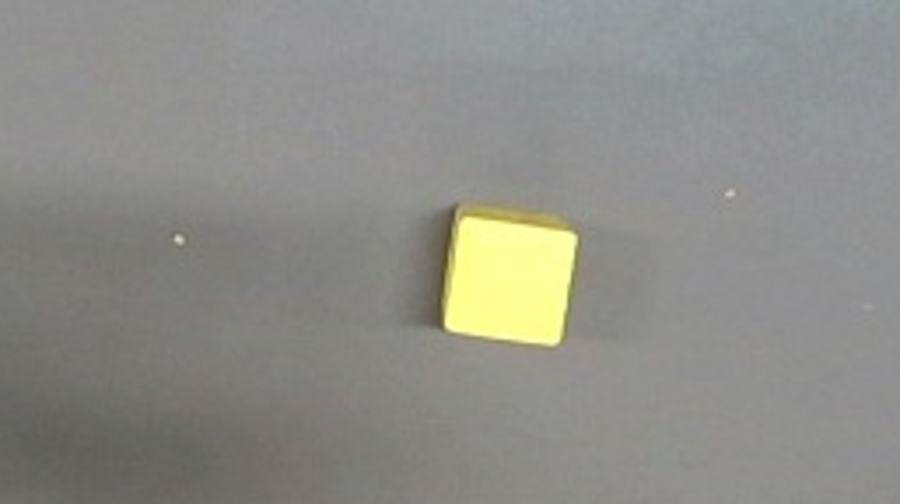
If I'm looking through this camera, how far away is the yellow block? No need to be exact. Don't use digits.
five hundred seventy millimetres
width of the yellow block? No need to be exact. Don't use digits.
fifty-six millimetres
